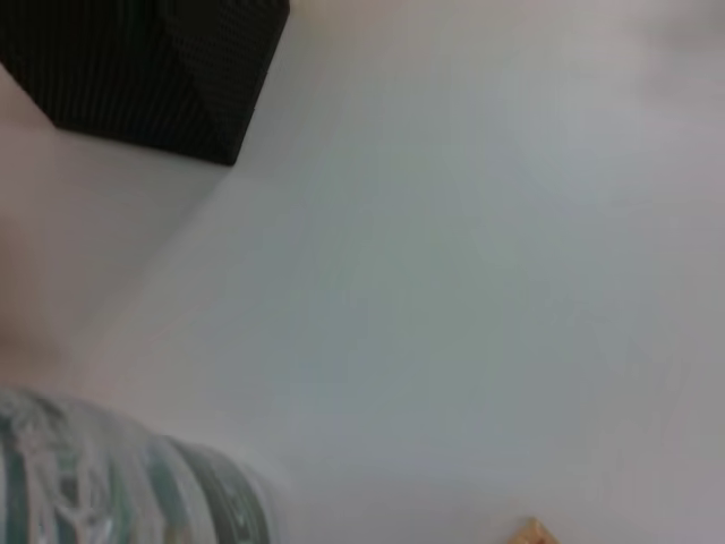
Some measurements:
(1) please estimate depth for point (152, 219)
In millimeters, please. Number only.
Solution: 240
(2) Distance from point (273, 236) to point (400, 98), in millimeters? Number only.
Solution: 69
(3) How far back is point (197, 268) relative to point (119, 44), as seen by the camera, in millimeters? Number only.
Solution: 46
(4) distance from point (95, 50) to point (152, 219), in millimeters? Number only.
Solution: 64
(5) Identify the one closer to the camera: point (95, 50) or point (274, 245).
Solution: point (95, 50)
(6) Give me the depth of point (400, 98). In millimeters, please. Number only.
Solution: 250
